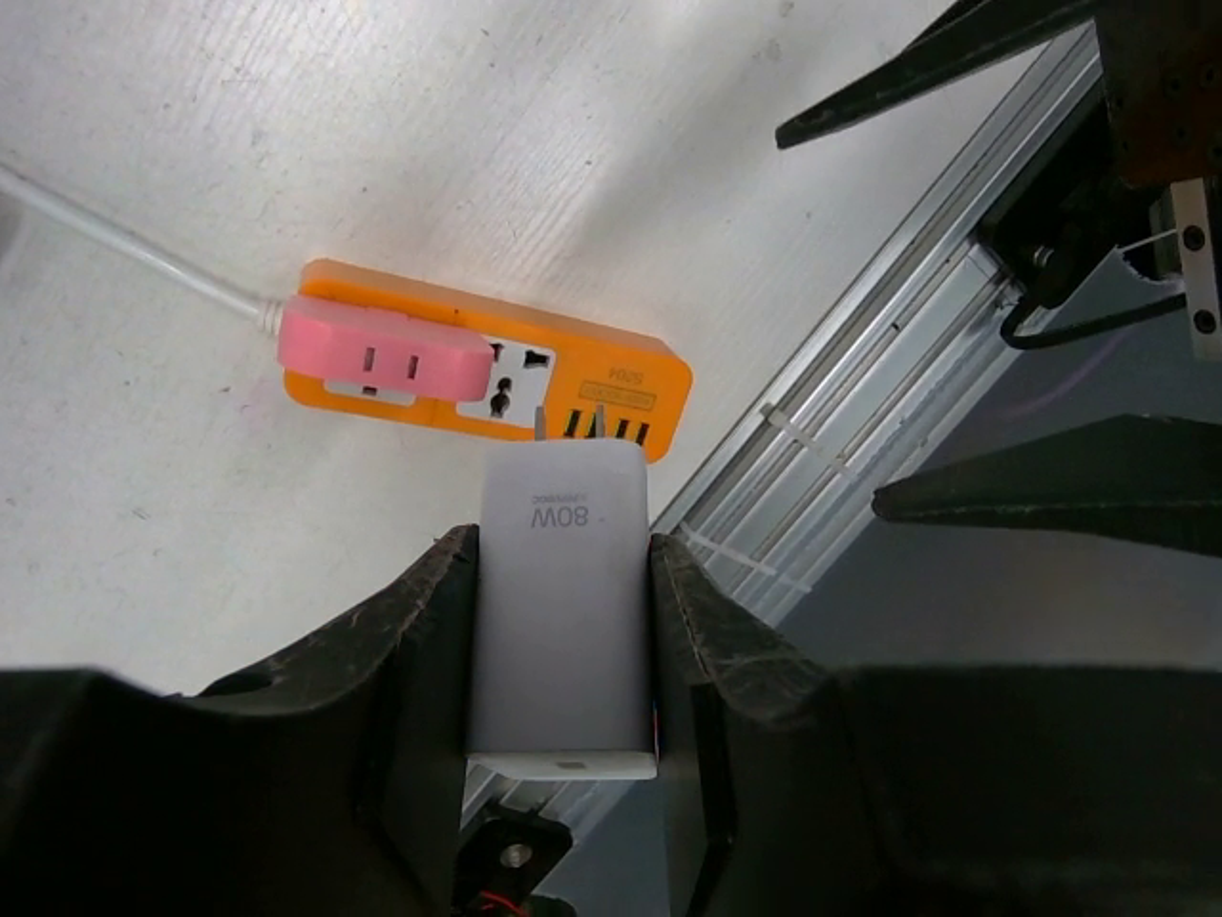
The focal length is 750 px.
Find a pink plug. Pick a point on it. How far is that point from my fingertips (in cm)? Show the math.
Where the fingertips would meet: at (569, 550), depth ≈ 14.9 cm
Pink plug: at (337, 342), depth ≈ 21.6 cm
Ahead = object depth - fingertip depth = 21.6 - 14.9 = 6.7 cm
Right of the fingertips ≈ -7.0 cm
Down from the fingertips ≈ -5.2 cm
Straight-line distance = √(ahead² + right² + down²) = √(6.7² + (-7.0)² + (-5.2)²) = 11.0 cm
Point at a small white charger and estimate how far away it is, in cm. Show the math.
Location: (562, 698)
Edge pixels: (478, 608), (648, 608)
Span in pixels = 648 - 478 = 170 px
Real span ≈ 2.9 cm
Depth = focal length · real span / span in pixels = 750 · 2.9 / 170 = 12.8 cm
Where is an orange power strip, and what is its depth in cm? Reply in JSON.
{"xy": [569, 363], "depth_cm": 30.0}
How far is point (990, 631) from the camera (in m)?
0.507
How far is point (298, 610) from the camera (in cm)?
35.2
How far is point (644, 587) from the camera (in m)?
0.130
